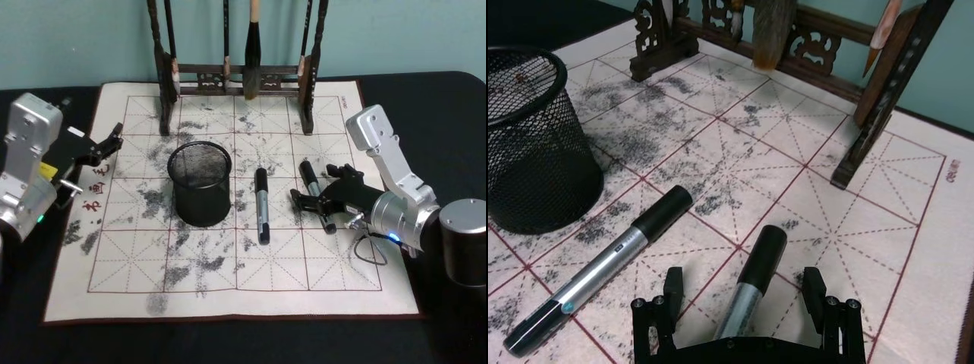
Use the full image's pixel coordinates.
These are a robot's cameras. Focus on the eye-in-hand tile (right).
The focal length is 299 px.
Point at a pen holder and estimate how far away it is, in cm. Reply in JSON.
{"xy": [533, 145], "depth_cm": 16.9}
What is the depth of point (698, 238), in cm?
21.5
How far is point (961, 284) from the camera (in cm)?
19.7
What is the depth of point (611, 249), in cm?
19.0
